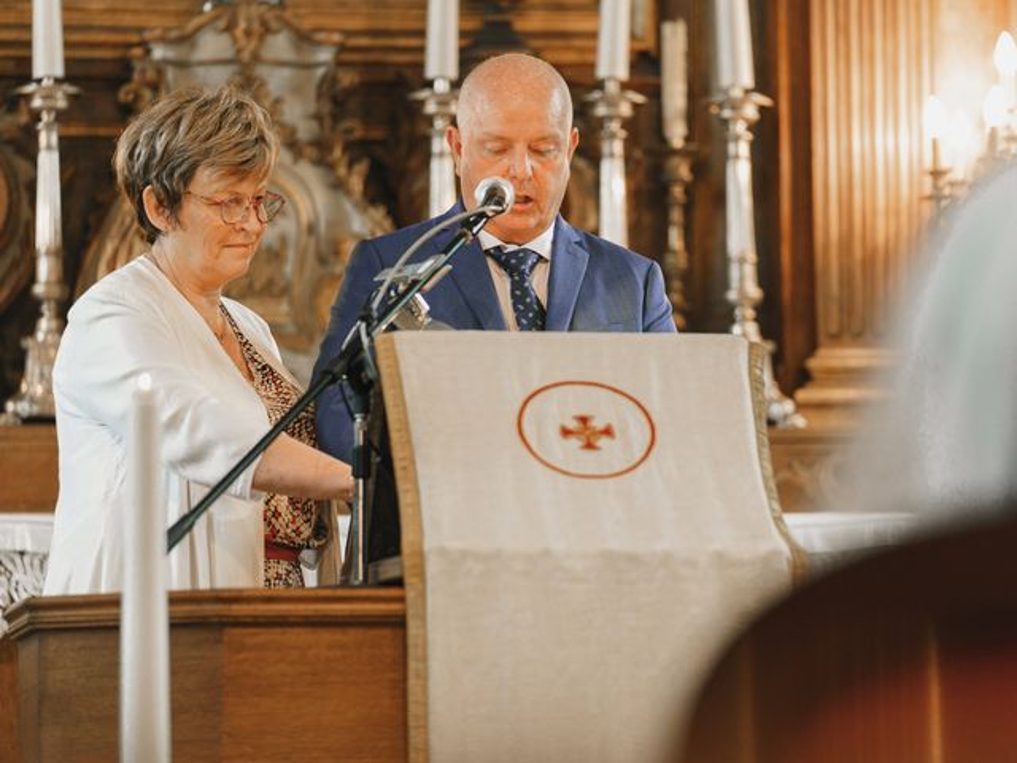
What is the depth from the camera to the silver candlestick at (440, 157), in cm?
808.1
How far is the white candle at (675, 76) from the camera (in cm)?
906.9
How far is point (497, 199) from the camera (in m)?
4.09
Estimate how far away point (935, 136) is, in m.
8.94
